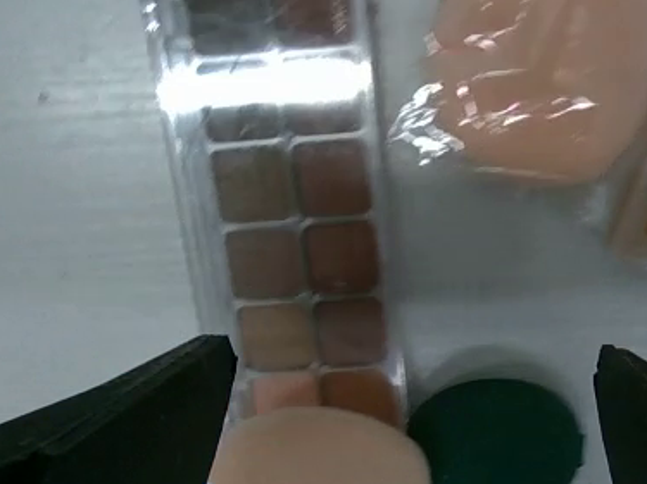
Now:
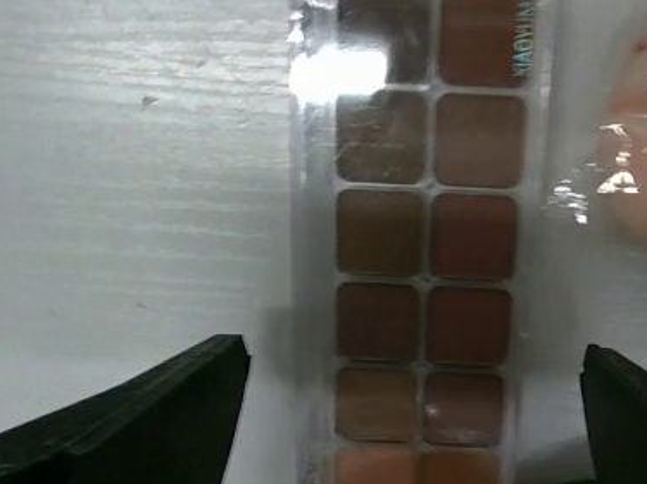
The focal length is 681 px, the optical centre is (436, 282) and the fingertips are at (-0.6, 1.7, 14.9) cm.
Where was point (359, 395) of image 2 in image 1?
[259, 330]
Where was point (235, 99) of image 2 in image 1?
[116, 85]
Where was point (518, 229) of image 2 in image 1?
[368, 167]
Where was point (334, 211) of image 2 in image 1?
[210, 170]
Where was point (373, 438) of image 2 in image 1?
[278, 367]
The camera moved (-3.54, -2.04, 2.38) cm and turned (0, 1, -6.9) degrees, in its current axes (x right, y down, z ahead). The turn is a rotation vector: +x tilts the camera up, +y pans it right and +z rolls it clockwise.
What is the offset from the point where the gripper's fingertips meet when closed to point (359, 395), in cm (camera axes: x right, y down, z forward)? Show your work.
In image 1: (259, 330)
Lens distortion: small
With the camera's turn undone = (259, 330) rotated by (0, -1, 6.9) degrees = (242, 308)
Parallax in x = 242 - 359 = -117 px
Pixels from centre = 242 - 436 = -194 px
Depth = (focal length × move right - pixels from centre × move ahead) / parallax = (681 × (-3.54) - (-194) × 2.38) / (-117) = (-2410.74 - (-461.72)) / (-117) = -1949.02 / (-117) = 16.7 cm
Right of the camera = (x - centre x) × depth / focal length = (359 - 436) × 16.7 / 681 = -1.9 cm
Down from the camera = (y - centre y) × depth / focal length = (395 - 282) × 16.7 / 681 = 2.8 cm
From the fingertips = (right, down, depth) - fingertips = (-1.9, 2.8, 16.7) - (-0.6, 1.7, 14.9) = (-1.3, 1.1, 1.8) cm
Between the fingers? no
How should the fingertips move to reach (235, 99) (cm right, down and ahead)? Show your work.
In image 1: (116, 85)
Lens distortion: small
With the camera's turn undone = (116, 85) rotated by (0, -1, 6.9) degrees = (128, 45)
Parallax in x = 128 - 235 = -107 px
Pixels from centre = 128 - 436 = -308 px
Depth = (focal length × move right - pixels from centre × move ahead) / parallax = (681 × (-3.54) - (-308) × 2.38) / (-107) = (-2410.74 - (-733.04)) / (-107) = -1677.7 / (-107) = 15.7 cm
Right of the camera = (x - centre x) × depth / focal length = (235 - 436) × 15.7 / 681 = -4.6 cm
Down from the camera = (y - centre y) × depth / focal length = (99 - 282) × 15.7 / 681 = -4.2 cm
From the fingertips = (right, down, depth) - fingertips = (-4.6, -4.2, 15.7) - (-0.6, 1.7, 14.9) = (-4.0, -5.9, 0.8) cm
Between the fingers? no
